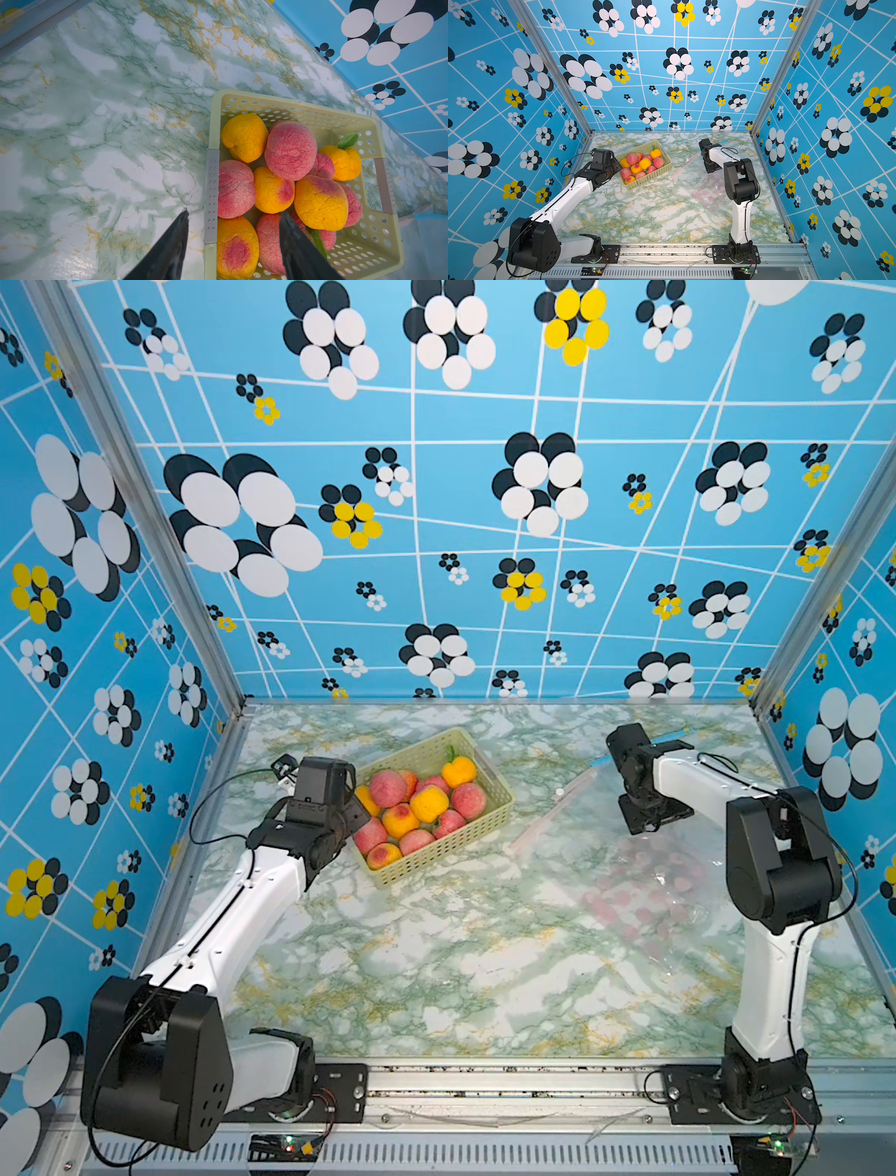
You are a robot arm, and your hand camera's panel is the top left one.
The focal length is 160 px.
Compute the depth of point <293, 247> in camera coordinates. Measure in cm. Use a full sentence. From the viewpoint of this photo, point <293, 247> is 7.4 cm away.
Does point <263, 70> appear closer to the camera than point <273, 246> in this picture? True or false? False
Is the distance from the camera to point <383, 110> smaller than the distance from the camera to the peaches seen at <236, 189>? True or false? False
Between point <381, 13> and point <402, 149>, how much farther out is the latter? Measure in cm. Use a full sentence. The depth of point <402, 149> exceeds that of point <381, 13> by 13.7 cm.
Depth of the basket seen at <291, 101> from the viewer? Measure in cm. Use a full sentence. From the lens, the basket seen at <291, 101> is about 21.9 cm away.
Checking: how far is point <137, 239> from my camera right now? Measure in cm. Use a full sentence. The camera sees point <137, 239> at a depth of 18.9 cm.
